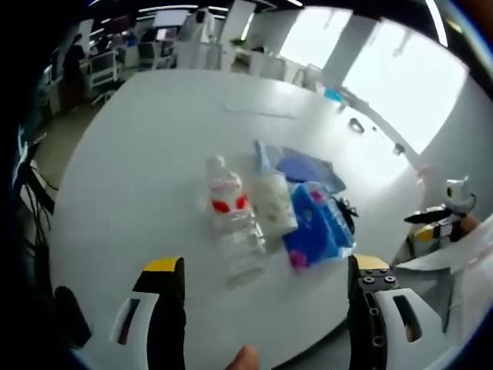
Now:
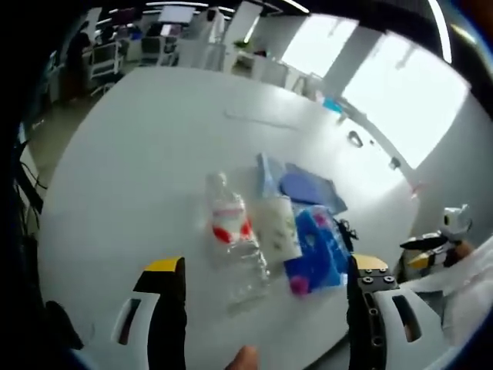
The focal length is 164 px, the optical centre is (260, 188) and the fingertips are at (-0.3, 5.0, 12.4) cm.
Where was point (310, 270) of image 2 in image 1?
[308, 244]
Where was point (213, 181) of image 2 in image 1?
[212, 165]
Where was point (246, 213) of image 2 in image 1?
[242, 189]
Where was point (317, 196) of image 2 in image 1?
[315, 176]
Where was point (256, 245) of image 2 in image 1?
[252, 216]
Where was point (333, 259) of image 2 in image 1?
[332, 234]
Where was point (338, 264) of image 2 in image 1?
[337, 237]
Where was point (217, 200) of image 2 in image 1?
[216, 179]
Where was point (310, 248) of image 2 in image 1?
[306, 222]
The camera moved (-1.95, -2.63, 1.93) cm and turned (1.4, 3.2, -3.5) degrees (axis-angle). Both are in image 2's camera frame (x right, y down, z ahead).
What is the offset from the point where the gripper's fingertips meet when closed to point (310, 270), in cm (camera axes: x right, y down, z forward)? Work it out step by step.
In image 1: (308, 244)
Lens distortion: too large to triangulate
Depth: about 20.8 cm
Right of the camera: about 7.2 cm
Down from the camera: about 11.7 cm
From the fingertips = (right, down, depth) - fingertips = (7.2, 11.7, 20.8) - (-0.3, 5.0, 12.4) = (7.5, 6.7, 8.4) cm
Between the fingers? no
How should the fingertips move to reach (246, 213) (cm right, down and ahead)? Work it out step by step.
In image 1: (242, 189)
Lens distortion: small
Corrected for the turn = (242, 189) rotated by (-1.4, -3.2, 3.5) degrees = (233, 192)
Shift in y = 192 - 213 = -21 px
Pixels from centre = 192 - 188 = 4 px
Depth = (focal length * move down - pixels from centre * move ahead) / shift = (164 * (-2.63) - 4 * 1.93) / (-21) = (-431.32 - 7.72) / (-21) = -439.04 / (-21) = 20.9 cm
Right of the camera = (x - centre x) * depth / focal length = (246 - 260) * 20.9 / 164 = -1.8 cm
Down from the camera = (y - centre y) * depth / focal length = (213 - 188) * 20.9 / 164 = 3.2 cm
From the fingertips = (right, down, depth) - fingertips = (-1.8, 3.2, 20.9) - (-0.3, 5.0, 12.4) = (-1.5, -1.8, 8.5) cm
Between the fingers? no
